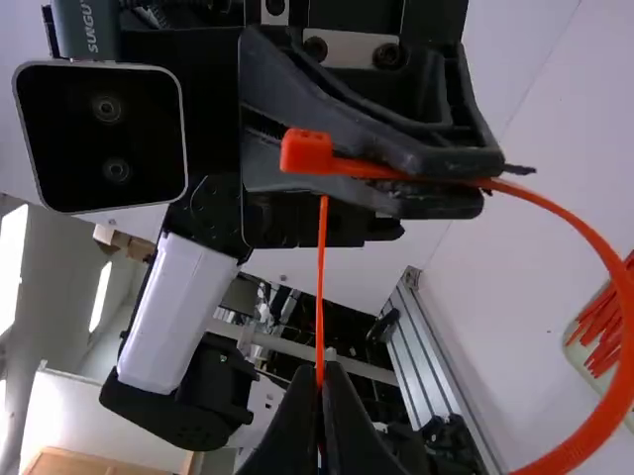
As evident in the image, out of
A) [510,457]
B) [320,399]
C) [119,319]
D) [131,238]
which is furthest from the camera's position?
[119,319]

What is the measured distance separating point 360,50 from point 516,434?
0.576m

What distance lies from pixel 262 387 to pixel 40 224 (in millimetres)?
3514

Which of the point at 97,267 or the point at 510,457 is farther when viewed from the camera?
the point at 97,267

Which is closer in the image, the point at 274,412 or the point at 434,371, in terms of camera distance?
the point at 274,412

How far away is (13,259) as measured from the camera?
2918 millimetres

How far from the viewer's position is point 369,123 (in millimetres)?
69

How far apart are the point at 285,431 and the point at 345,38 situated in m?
0.100

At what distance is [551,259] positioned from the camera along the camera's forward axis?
22.24 inches

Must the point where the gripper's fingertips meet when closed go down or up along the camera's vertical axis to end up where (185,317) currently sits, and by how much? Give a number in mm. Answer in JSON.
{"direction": "down", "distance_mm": 23}

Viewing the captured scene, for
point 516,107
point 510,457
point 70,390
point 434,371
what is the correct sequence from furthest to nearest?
point 70,390 → point 516,107 → point 434,371 → point 510,457

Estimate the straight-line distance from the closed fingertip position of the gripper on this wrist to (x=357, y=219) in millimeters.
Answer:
73

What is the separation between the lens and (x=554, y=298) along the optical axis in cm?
53.7

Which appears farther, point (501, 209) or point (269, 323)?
point (269, 323)

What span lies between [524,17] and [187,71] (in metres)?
0.794

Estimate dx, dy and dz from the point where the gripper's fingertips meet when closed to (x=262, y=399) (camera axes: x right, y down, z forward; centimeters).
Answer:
(-5.8, 12.5, 29.9)

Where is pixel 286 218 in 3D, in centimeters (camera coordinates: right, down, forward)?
(-1.1, -0.8, 13.7)

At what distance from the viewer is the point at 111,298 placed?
190.20 inches

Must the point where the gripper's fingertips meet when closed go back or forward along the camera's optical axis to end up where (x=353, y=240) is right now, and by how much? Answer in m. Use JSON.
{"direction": "forward", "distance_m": 0.057}

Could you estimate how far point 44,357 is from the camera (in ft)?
12.183

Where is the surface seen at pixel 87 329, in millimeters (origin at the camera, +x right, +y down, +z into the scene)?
(-2672, 1008, 4461)

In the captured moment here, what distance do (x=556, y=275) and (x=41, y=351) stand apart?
438.9 cm

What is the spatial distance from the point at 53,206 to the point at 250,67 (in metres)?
0.068

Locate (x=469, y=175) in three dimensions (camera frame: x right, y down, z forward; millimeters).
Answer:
(23, -10, 59)

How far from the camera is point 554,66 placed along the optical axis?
70.4cm

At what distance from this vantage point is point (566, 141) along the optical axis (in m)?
0.614

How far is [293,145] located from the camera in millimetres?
65
